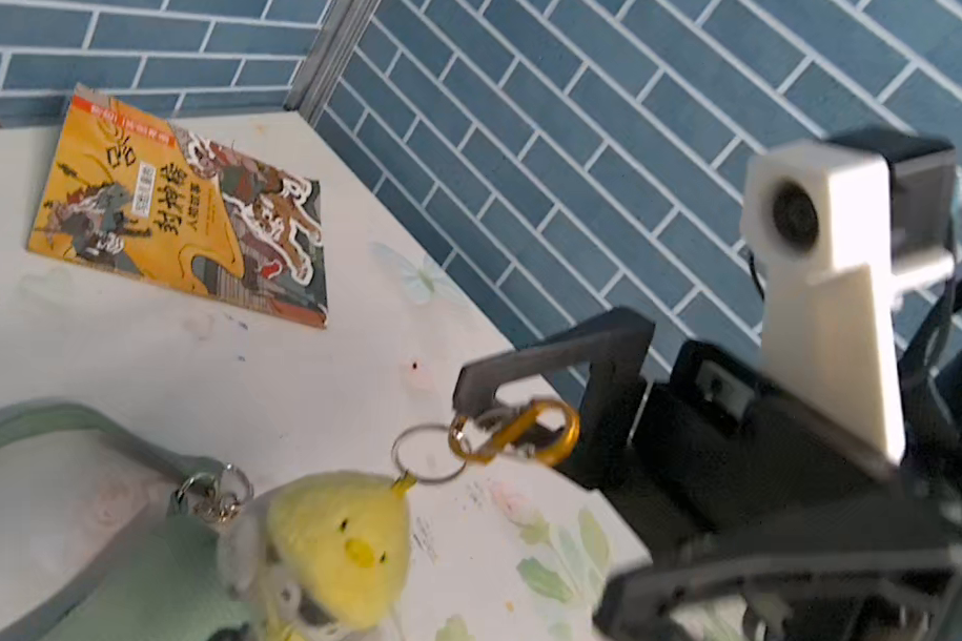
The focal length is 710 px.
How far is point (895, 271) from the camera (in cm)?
19.0
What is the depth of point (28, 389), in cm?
41.6
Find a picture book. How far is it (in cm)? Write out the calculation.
Pixel: (163, 208)
Endpoints: (49, 167), (321, 240)
Apparent span = sqrt((321 - 49)^2 + (240 - 167)^2) = 282 px
True span: about 22.4 cm
Distance = focal length * true span / apparent span = 710 * 22.4 / 282 = 56.4 cm
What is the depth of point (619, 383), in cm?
24.7
